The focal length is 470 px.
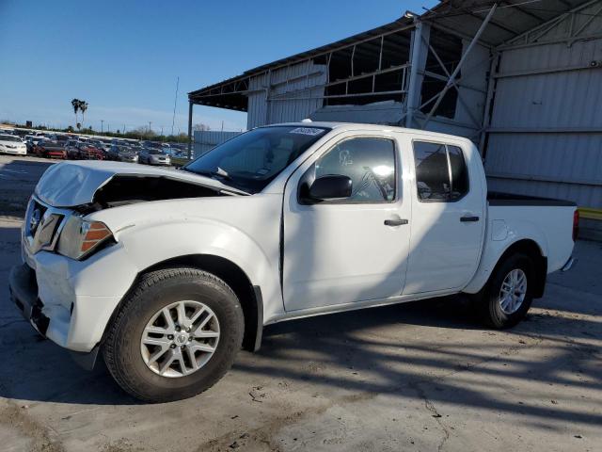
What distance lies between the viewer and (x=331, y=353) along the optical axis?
12.9ft

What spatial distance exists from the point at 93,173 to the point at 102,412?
144 cm

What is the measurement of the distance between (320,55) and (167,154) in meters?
21.5

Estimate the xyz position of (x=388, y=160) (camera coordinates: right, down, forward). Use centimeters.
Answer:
(71, -53, 381)

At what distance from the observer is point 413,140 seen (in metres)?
3.98

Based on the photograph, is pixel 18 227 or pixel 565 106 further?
pixel 565 106

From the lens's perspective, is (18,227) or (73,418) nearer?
(73,418)

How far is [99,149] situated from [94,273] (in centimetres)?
4077

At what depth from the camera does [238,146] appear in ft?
13.4

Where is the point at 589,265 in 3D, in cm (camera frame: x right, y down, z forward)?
(546, 74, 891)

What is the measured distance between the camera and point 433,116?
15.1 metres

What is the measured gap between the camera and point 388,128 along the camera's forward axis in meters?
3.93

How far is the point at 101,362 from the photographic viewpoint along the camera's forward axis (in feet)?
11.3

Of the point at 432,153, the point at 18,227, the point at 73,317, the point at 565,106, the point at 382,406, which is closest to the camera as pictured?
the point at 73,317

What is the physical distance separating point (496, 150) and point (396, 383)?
14.8 metres

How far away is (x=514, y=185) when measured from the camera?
16.0 m

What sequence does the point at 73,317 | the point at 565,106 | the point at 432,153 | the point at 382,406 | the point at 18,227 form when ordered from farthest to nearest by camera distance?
the point at 565,106 > the point at 18,227 > the point at 432,153 > the point at 382,406 > the point at 73,317

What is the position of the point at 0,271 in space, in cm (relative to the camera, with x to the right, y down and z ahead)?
(-342, 52, 536)

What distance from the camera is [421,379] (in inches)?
142

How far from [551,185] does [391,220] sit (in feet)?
43.9

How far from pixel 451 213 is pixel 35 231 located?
3.23 m

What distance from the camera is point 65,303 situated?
8.70 feet

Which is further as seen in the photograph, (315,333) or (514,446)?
(315,333)
